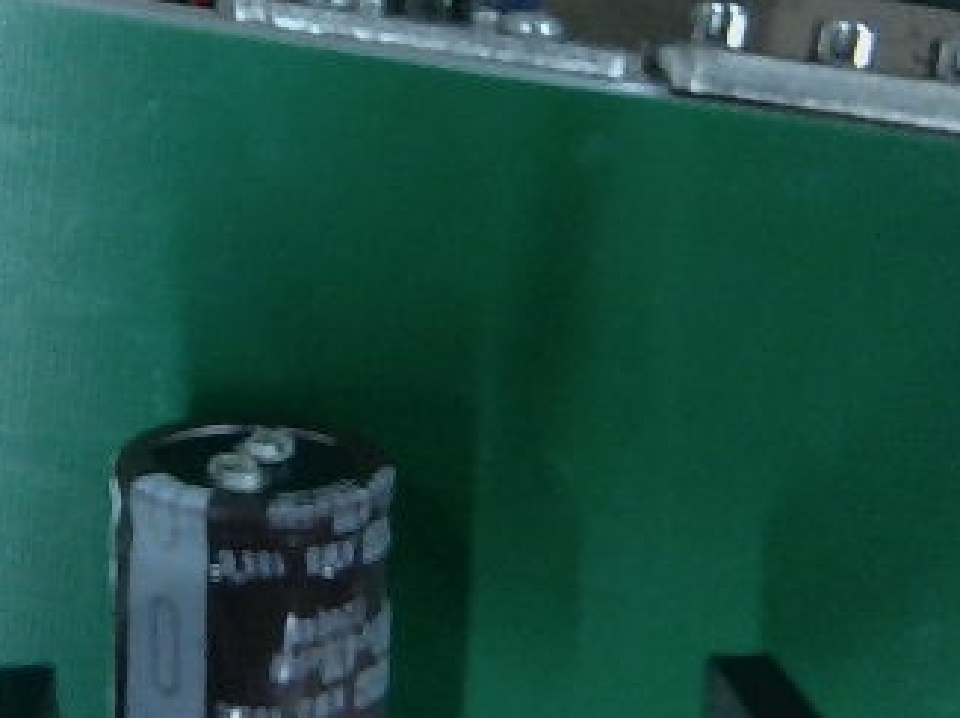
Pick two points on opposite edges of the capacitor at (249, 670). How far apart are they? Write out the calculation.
Actual span ≈ 2.9 cm
Edge pixels: (116, 670), (388, 670)
Span in the image = 388 - 116 = 272 px
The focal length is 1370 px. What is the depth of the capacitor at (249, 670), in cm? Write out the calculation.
Depth = focal length × actual span / span in the image = 1370 × 2.9 / 272 = 14.6 cm
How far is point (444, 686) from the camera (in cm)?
16.8
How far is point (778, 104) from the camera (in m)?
0.16
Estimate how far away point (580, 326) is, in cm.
16.1
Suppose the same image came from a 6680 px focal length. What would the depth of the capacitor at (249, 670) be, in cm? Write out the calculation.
Depth = focal length × actual span / span in the image = 6680 × 2.9 / 272 = 71.2 cm
